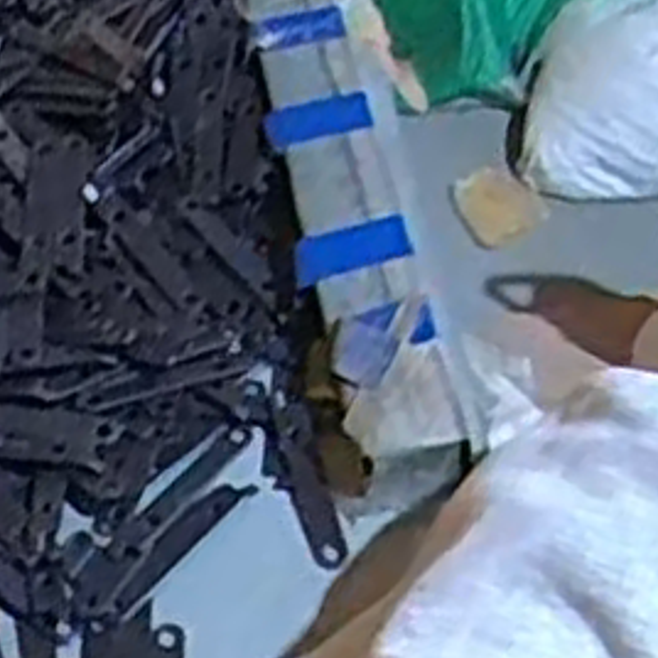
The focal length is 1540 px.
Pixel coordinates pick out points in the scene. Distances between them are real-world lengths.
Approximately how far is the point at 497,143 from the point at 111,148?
4.280 feet

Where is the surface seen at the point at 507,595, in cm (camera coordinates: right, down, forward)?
(3.6, 5.3, 30.6)

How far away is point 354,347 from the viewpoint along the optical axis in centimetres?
41.1

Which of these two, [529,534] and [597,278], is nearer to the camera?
[529,534]

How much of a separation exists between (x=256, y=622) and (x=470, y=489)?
71 millimetres

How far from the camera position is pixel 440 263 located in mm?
1586

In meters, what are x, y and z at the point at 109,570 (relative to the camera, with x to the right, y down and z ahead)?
(-0.057, 0.062, 0.395)

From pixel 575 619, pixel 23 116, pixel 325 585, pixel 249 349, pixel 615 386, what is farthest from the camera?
pixel 23 116

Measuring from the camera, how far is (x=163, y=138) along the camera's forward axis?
0.480 meters

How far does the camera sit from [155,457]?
0.414 m

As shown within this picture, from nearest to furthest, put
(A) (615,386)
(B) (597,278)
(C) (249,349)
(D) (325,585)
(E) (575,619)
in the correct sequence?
(E) (575,619), (A) (615,386), (D) (325,585), (C) (249,349), (B) (597,278)

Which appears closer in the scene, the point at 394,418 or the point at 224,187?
the point at 394,418

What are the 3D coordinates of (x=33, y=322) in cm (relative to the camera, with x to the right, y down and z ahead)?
(-8.4, -0.2, 43.9)

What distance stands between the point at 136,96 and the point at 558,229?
1197mm

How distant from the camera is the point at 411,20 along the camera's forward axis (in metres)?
1.834

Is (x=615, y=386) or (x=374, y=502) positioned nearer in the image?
(x=615, y=386)

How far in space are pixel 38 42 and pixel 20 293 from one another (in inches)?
3.98

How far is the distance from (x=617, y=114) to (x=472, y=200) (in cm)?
18.2

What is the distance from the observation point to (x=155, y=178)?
18.55 inches

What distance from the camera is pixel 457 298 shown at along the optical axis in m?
1.561

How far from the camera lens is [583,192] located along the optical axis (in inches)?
65.45

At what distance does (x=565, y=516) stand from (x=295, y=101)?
209 mm

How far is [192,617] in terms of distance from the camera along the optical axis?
38.6cm
